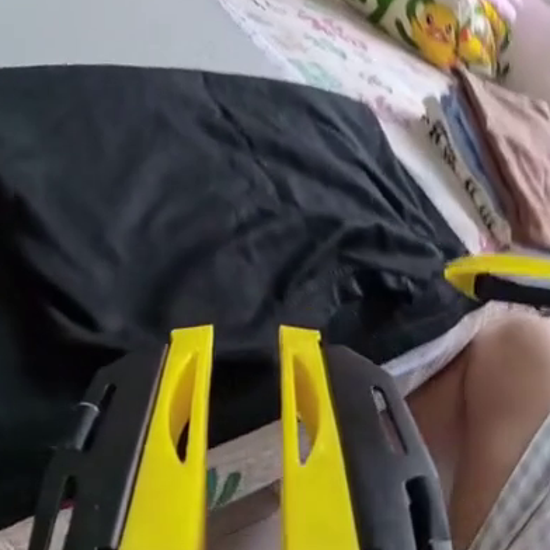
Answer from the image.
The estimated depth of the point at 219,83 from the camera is 0.456 m.
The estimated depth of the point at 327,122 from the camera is 0.521 m.
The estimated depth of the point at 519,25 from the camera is 1.392 m.
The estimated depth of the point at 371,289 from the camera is 0.354 m.
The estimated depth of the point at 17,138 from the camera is 0.268 m.
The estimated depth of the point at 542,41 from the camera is 1.361 m.
